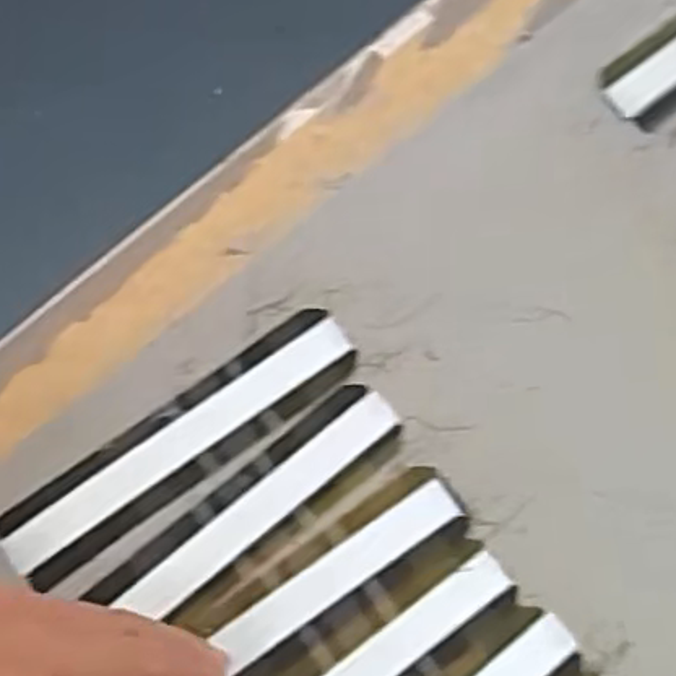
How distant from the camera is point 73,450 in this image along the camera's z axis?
378mm

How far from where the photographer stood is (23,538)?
36.9 centimetres

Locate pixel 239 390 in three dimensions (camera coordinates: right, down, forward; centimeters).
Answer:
(-3.6, 1.9, 38.1)

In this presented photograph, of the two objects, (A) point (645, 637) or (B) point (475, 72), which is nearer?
(A) point (645, 637)

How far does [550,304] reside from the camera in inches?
15.26

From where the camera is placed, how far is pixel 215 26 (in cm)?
185.8

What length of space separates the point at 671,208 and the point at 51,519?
0.259m

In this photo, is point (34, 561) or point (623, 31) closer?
point (34, 561)

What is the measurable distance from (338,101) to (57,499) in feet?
0.612

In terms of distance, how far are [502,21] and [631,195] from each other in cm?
8.9

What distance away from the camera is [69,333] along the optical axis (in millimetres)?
389

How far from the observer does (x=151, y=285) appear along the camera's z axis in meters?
0.394

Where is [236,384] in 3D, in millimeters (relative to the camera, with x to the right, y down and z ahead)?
(-38, 17, 382)

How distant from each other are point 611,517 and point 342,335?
0.386ft

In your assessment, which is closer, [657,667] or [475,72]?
[657,667]

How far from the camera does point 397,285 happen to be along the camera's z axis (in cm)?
39.0

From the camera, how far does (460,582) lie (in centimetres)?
36.5

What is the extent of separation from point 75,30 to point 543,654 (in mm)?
1700

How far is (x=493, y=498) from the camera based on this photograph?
370mm

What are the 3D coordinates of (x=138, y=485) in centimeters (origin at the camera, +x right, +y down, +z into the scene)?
(-7.2, 5.3, 37.5)

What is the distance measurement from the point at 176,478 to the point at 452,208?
14.6cm
